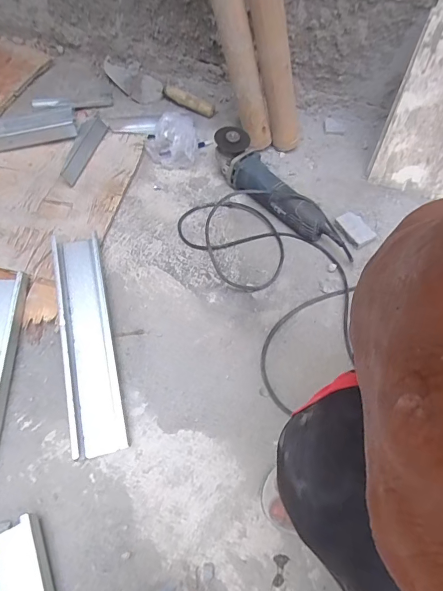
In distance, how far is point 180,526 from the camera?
0.530m

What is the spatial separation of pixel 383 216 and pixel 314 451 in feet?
2.330

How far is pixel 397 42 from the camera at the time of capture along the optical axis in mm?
786

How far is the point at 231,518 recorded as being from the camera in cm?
53.7

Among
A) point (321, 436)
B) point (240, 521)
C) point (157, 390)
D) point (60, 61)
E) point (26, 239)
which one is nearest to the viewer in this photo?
point (321, 436)

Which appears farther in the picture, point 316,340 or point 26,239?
point 26,239

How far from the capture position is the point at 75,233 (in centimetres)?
74.3

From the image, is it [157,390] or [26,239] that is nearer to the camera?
[157,390]

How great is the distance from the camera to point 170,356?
2.111ft

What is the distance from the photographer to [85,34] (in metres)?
1.005

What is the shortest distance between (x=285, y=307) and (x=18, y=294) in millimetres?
454

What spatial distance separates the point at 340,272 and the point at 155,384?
1.269 ft

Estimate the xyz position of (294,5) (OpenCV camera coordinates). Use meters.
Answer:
(0.148, -0.589, 0.796)

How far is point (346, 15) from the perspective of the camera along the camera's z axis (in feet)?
2.531

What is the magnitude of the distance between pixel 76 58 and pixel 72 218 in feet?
1.815

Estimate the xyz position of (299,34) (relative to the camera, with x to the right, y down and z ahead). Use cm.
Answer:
(16.5, -55.6, 83.4)

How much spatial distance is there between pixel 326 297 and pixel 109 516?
18.99 inches

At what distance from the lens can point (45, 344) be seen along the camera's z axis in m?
0.650

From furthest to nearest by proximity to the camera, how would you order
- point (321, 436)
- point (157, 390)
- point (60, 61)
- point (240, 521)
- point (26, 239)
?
point (60, 61) > point (26, 239) > point (157, 390) > point (240, 521) > point (321, 436)

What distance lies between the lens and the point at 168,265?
0.731 metres

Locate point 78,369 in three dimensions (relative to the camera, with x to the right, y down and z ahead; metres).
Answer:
(-0.228, 0.118, 0.622)

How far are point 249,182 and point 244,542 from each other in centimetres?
60.6

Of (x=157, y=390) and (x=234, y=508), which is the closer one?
(x=234, y=508)
